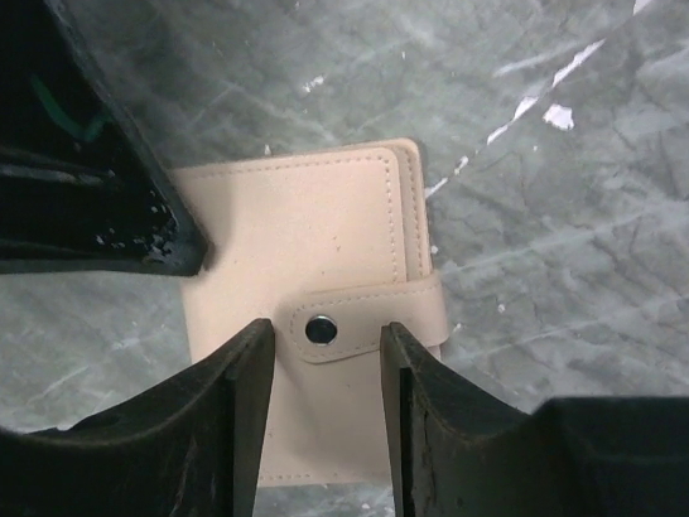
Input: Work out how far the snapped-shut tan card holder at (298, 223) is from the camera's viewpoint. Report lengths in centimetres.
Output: 15.2 centimetres
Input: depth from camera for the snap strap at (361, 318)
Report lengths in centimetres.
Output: 15.3 centimetres
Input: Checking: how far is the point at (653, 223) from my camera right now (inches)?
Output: 5.8 inches
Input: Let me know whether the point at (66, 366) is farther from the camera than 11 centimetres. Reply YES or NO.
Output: YES
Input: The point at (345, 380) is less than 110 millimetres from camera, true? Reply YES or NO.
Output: NO
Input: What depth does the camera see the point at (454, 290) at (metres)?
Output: 0.159 metres
